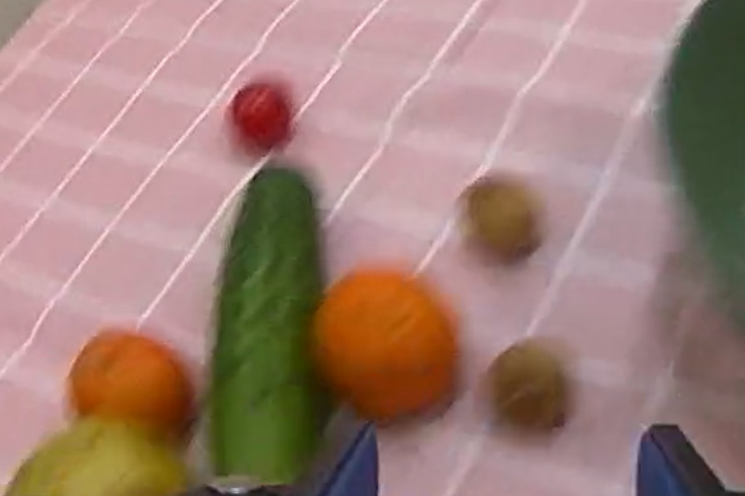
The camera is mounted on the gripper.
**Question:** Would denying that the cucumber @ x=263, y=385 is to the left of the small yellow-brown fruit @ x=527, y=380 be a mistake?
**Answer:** yes

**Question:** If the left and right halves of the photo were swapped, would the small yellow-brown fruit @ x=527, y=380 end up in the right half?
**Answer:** no

